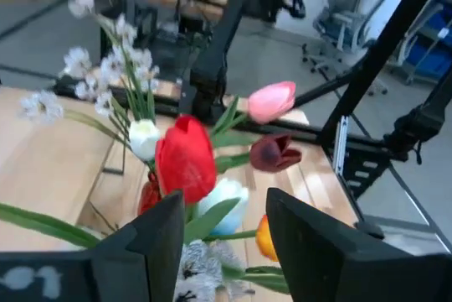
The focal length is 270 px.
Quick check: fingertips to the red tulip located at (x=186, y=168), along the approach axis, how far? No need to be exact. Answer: About 3 centimetres
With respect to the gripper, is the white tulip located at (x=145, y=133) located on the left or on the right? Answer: Left
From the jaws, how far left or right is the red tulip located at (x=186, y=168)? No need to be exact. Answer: Left 2 centimetres
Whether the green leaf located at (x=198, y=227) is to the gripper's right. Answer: No
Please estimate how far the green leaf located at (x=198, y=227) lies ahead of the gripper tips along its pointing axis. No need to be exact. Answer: About 4 centimetres
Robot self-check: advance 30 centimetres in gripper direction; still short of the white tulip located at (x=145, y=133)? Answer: No
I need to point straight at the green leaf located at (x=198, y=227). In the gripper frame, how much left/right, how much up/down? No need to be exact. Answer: Left 1 centimetre; down 4 centimetres
